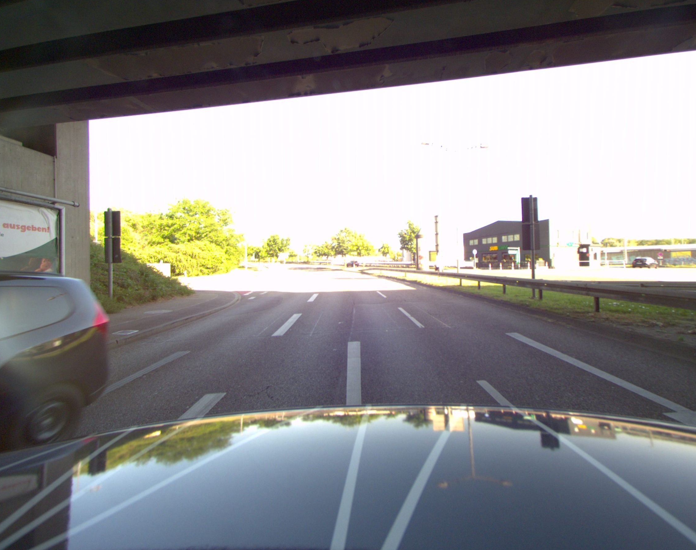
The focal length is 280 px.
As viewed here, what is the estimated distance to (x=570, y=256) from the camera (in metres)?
40.2

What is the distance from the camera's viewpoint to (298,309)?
1105cm

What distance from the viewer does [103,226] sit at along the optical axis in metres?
10.4

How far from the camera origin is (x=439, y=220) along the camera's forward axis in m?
23.1

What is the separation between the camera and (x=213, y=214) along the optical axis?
58.9 m

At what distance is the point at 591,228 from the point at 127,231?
73.6 m

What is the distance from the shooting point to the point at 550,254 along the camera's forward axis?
3885 cm

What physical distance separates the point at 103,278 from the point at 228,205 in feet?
178

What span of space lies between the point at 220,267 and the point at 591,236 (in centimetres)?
6026

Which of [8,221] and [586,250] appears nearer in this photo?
[8,221]

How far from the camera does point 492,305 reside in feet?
30.2

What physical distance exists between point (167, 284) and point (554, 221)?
154 feet

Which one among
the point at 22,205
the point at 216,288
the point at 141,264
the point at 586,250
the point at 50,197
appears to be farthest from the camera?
the point at 586,250

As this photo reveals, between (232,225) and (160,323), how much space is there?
56.1 meters

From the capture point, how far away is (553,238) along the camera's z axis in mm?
38534

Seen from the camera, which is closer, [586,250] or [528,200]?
[528,200]

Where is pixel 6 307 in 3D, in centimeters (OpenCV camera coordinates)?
(-274, 25, 251)

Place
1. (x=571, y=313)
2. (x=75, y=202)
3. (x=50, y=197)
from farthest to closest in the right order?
(x=75, y=202), (x=50, y=197), (x=571, y=313)

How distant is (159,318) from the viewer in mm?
9164

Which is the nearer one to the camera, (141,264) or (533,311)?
(533,311)

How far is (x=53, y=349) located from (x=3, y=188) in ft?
24.2

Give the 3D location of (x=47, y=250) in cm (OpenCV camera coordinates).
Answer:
(-773, -66, 789)

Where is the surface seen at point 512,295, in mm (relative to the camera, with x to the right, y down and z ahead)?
(6721, 821, 10894)
